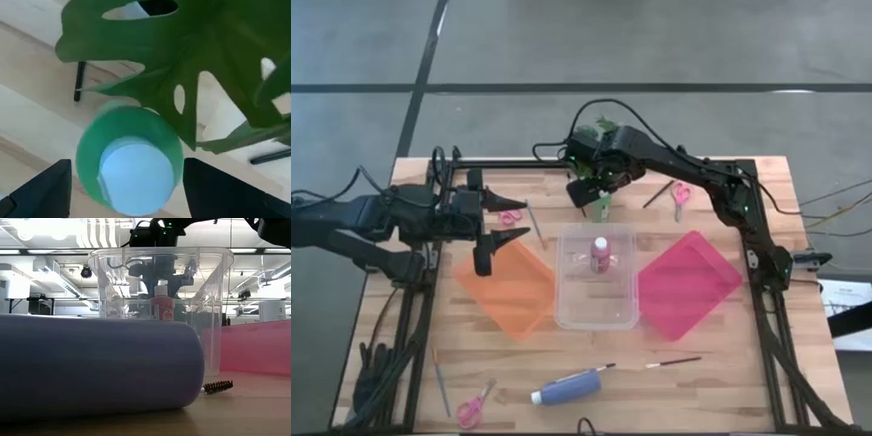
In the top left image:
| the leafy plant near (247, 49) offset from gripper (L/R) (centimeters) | right: 3.4 |
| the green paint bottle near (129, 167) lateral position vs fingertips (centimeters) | left: 0.2 |
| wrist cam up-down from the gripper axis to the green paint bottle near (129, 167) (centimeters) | up: 0.6 |
